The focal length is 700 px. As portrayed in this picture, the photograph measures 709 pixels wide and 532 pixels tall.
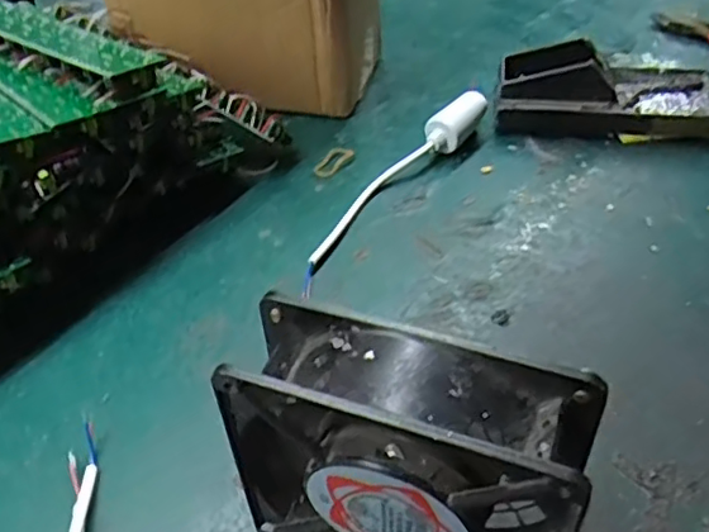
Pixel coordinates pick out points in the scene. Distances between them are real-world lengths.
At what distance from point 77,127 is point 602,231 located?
31.3 cm

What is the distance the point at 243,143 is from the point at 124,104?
0.359ft

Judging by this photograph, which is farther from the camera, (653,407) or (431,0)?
(431,0)

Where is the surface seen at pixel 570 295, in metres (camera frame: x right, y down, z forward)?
(0.123, 0.017, 0.402)

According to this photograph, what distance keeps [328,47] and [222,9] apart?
8.0 centimetres

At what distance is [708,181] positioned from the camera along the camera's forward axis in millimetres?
468

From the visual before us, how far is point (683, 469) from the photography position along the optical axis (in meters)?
0.322

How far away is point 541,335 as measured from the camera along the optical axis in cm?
38.7

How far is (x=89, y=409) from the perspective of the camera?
1.168 ft

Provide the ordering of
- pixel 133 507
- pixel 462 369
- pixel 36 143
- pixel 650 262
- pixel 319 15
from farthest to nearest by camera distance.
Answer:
1. pixel 319 15
2. pixel 650 262
3. pixel 36 143
4. pixel 133 507
5. pixel 462 369

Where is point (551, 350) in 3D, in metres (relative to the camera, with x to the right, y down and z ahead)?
(0.105, 0.045, 0.378)

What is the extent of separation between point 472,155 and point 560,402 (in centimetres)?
31.2

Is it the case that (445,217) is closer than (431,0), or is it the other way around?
(445,217)

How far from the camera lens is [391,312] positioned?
40.6 cm

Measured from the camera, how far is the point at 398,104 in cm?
55.8

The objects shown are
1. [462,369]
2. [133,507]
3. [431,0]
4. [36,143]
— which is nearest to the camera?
[462,369]

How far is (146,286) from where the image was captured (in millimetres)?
427

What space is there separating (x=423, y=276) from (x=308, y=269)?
0.069 m

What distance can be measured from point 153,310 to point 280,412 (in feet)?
0.659

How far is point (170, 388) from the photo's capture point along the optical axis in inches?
14.36

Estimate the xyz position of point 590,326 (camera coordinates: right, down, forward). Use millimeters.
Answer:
(130, 33, 388)

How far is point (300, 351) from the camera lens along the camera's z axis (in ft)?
0.814

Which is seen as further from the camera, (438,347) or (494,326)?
(494,326)
